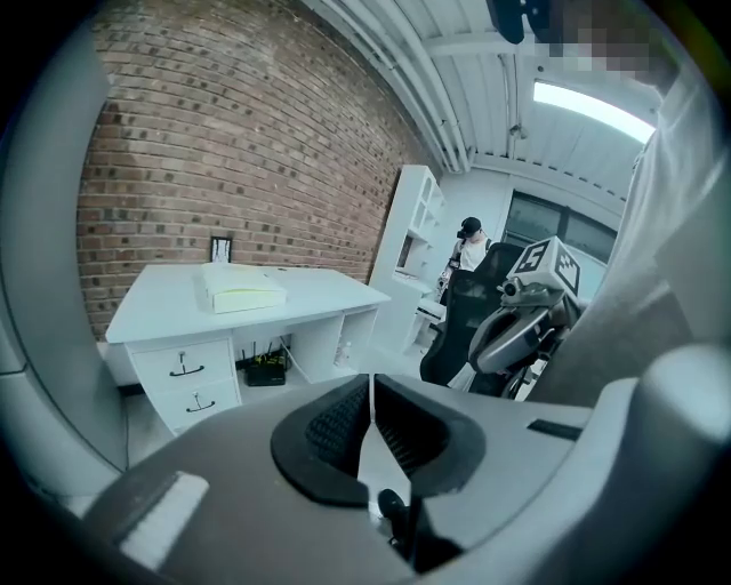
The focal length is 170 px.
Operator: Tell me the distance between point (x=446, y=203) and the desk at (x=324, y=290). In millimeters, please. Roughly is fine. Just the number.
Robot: 2204
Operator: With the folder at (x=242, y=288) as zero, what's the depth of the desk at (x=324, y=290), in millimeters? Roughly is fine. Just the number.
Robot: 421
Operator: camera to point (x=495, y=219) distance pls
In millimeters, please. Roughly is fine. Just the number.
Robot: 2067
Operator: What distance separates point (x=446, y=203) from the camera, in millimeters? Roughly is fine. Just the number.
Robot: 2166
